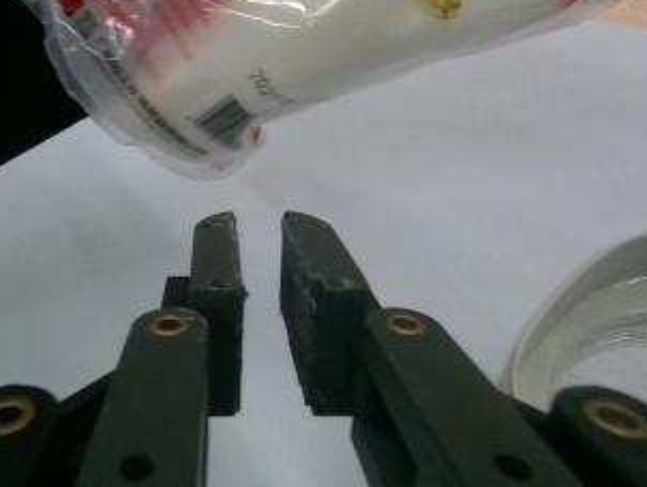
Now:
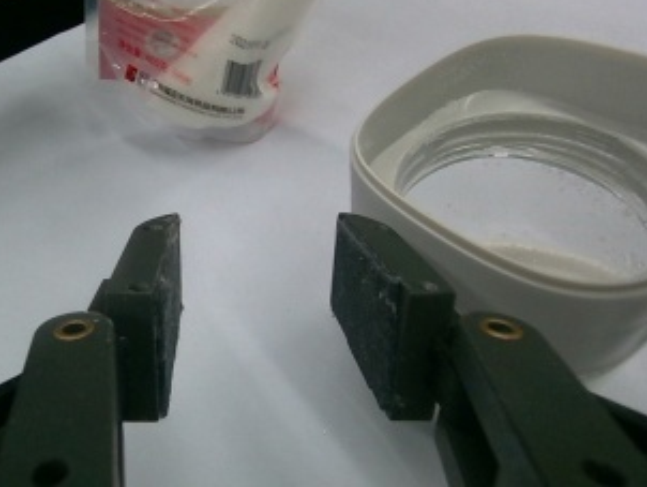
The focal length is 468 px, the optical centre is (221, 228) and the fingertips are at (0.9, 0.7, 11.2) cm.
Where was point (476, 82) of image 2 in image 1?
[636, 270]
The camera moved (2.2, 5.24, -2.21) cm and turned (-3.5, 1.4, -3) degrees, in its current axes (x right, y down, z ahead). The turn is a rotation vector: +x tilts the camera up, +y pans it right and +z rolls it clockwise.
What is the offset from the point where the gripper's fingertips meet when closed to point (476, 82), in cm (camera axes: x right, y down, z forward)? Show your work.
Match in image 1: (636, 270)
Lens distortion: small
Corrected for the turn = (636, 270) rotated by (3.5, -1.4, 3) degrees = (612, 262)
Parallax in y = 262 - 82 = 180 px
Pixels from centre = 262 - 228 = 34 px
Depth = (focal length · move down - pixels from centre · move ahead) / parallax = (468 · 5.24 - 34 · (-2.21)) / 180 = (2452.32 - (-75.14)) / 180 = 2527.46 / 180 = 14.0 cm
Right of the camera ≈ 7.7 cm
Down from the camera ≈ -4.5 cm
Offset = (right, down, depth) - fingertips = (7.7, -4.5, 14.0) - (0.9, 0.7, 11.2) = (6.8, -5.2, 2.8) cm
Between the fingers? no
